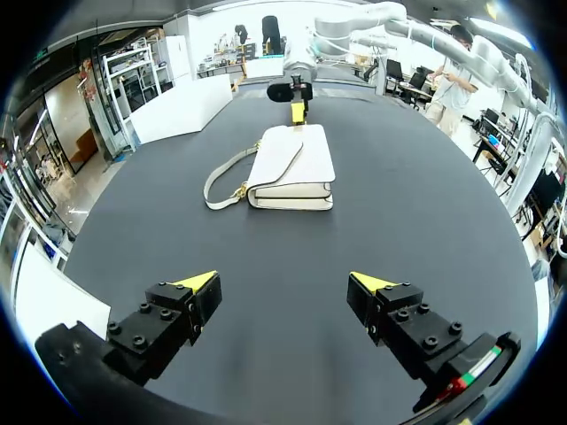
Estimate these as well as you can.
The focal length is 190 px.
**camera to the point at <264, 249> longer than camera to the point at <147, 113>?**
no

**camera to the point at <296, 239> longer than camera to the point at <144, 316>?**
yes

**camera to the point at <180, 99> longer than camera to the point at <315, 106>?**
no

